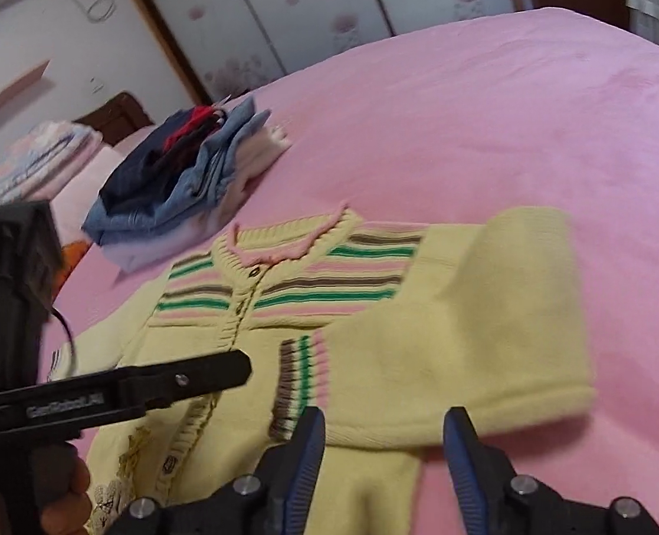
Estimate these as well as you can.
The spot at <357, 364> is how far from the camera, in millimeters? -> Close to 202 millimeters.
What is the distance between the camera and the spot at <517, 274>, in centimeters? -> About 15.0 centimeters.
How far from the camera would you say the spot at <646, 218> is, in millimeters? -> That's 174 millimeters.
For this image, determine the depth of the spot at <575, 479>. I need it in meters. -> The spot at <575, 479> sits about 0.108 meters away.
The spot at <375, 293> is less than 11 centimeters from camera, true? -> no
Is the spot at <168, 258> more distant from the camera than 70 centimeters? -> no
